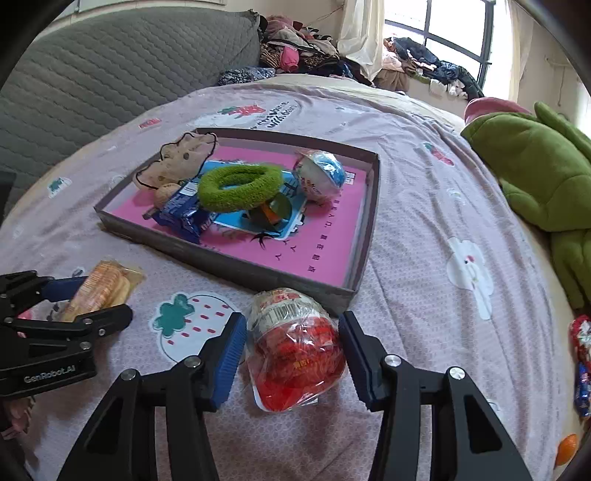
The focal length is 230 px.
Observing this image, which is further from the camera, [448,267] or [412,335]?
[448,267]

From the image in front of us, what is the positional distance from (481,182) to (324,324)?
427 millimetres

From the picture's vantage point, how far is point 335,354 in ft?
0.336

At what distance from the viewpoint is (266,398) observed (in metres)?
0.098

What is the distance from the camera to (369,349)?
0.271ft

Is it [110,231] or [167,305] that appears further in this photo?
[110,231]

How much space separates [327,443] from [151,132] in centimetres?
60.7

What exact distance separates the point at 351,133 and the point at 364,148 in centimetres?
6.2

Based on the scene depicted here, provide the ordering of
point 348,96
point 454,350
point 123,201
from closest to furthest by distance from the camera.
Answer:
point 454,350 < point 123,201 < point 348,96

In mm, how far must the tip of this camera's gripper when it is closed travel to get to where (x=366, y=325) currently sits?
55

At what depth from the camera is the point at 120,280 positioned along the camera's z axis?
14.1cm

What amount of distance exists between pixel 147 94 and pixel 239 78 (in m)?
0.519

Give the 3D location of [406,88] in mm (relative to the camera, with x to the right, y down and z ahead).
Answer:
(1204, -1811, 1691)

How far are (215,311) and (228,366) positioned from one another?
74mm

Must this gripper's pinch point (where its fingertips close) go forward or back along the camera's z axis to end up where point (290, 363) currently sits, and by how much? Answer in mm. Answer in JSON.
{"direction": "back", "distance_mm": 34}

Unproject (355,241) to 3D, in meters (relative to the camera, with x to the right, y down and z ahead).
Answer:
(0.056, -0.016, 0.198)

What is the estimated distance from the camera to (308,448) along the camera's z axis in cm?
9.4

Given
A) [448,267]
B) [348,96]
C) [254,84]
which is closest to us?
[448,267]

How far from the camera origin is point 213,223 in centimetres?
21.0

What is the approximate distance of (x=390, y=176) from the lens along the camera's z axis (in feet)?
0.935

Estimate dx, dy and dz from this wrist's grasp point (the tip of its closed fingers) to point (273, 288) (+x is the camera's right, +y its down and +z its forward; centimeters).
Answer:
(-1.5, -1.7, 2.2)

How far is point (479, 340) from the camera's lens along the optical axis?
13.1 centimetres

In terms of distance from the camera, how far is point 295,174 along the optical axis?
0.714ft

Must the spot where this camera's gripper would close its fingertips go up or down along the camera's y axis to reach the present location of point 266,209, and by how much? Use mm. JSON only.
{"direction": "up", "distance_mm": 77}

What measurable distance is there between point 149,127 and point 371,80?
2.048 m

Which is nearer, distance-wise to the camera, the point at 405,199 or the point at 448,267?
the point at 448,267

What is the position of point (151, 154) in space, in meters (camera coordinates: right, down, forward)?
(-0.253, -0.185, 0.315)
